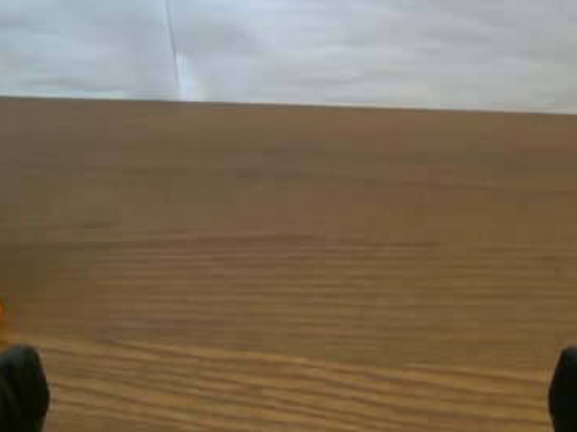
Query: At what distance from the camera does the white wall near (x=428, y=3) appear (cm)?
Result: I'd estimate 55.0 cm.
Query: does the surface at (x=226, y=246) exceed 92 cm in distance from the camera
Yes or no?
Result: No.
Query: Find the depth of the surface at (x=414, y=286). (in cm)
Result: 37.0 cm.
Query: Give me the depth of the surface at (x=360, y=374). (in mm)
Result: It's about 308 mm away.
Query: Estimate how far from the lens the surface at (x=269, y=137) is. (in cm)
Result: 56.7 cm from the camera.
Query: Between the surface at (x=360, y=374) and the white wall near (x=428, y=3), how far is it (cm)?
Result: I'd say 41.6 cm.
